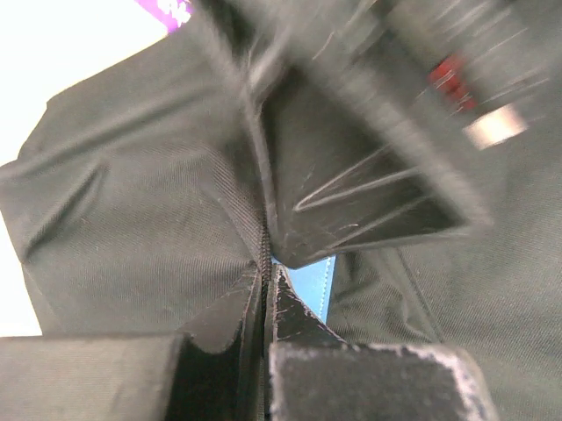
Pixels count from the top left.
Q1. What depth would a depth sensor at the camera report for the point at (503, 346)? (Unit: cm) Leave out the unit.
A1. 19.0

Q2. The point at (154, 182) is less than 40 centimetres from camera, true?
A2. Yep

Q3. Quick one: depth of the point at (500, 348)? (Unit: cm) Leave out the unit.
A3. 19.0

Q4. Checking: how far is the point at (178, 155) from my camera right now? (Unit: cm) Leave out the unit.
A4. 17.2

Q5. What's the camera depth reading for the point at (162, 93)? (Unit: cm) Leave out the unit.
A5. 18.3

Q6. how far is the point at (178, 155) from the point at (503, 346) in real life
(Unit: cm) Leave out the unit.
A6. 20.5

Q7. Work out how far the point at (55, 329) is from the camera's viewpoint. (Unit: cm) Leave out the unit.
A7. 18.4

